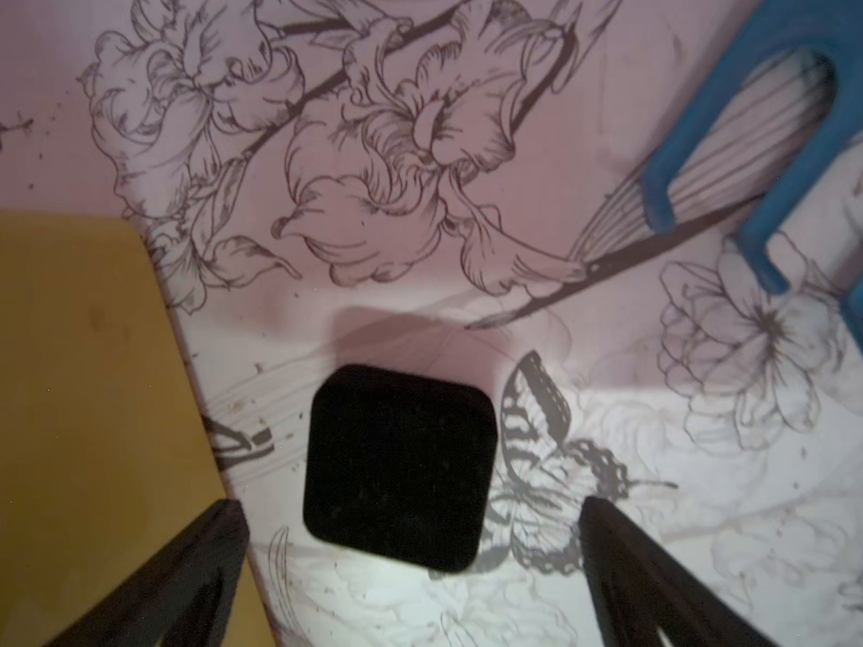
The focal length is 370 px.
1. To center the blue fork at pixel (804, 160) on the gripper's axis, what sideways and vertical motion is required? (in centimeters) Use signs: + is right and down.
10.6, -7.7
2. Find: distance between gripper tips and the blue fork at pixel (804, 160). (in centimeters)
13.9
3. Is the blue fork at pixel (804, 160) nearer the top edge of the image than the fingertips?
yes
